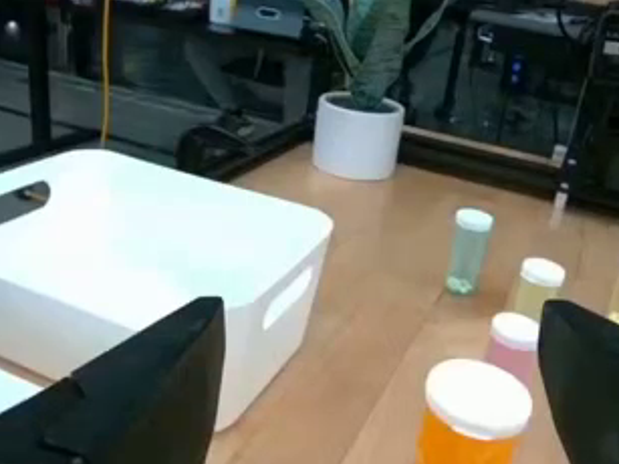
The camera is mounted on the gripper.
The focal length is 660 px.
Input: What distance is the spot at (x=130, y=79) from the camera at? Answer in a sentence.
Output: The depth is 375.1 cm.
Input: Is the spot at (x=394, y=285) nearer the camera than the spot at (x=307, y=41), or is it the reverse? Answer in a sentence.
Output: It looks like the spot at (x=394, y=285) is nearer.
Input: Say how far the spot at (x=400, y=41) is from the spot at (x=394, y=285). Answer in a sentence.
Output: My estimate is 28.4 cm.
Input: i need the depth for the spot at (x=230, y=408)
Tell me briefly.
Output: About 32.3 cm from the camera.
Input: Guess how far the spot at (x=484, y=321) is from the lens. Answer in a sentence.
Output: It's about 46.0 cm away.
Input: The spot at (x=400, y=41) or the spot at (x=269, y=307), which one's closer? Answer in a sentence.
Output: The spot at (x=269, y=307) is nearer.
